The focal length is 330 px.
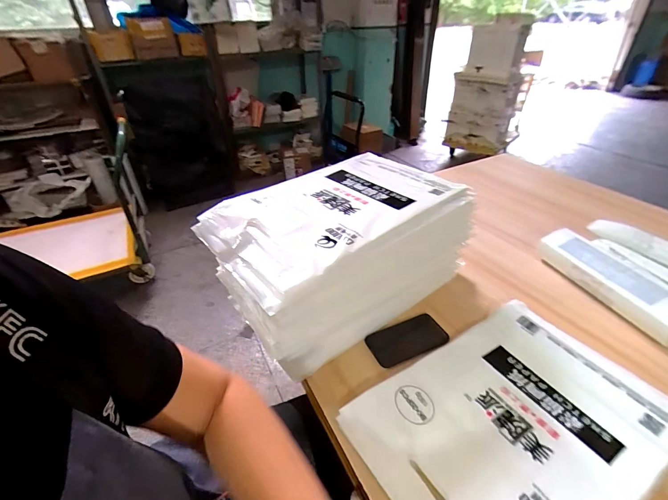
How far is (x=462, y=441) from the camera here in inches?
18.53

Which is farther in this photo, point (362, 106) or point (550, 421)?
point (362, 106)

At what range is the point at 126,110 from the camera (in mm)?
2361

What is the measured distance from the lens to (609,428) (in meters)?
0.485

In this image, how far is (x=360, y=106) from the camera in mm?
2227

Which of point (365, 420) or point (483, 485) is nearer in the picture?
point (483, 485)

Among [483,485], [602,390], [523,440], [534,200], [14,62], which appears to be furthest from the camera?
[14,62]

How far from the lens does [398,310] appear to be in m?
0.668

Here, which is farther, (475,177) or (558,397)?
(475,177)

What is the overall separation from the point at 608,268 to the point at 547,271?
13.0 cm

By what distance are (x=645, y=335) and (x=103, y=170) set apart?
2.956 meters

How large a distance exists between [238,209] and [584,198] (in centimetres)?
105.9

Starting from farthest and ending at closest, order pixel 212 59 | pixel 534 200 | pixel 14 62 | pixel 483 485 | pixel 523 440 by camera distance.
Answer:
pixel 212 59 > pixel 14 62 > pixel 534 200 > pixel 523 440 > pixel 483 485

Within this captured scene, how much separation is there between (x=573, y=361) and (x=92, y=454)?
0.668 metres

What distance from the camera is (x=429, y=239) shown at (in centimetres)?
62.8

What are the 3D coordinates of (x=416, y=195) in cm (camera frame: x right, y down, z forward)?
(15.9, -10.6, 64.1)

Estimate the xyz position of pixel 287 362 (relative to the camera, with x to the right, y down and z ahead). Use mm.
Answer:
(-79, 193, 570)

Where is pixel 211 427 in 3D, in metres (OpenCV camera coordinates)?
(-0.118, 0.171, 0.319)

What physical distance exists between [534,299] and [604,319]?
0.419ft

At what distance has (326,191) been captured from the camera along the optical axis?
0.658 meters

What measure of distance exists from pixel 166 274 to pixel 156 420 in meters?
2.054

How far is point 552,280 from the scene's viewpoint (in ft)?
2.571

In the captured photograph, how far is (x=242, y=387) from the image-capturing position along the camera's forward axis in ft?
1.163
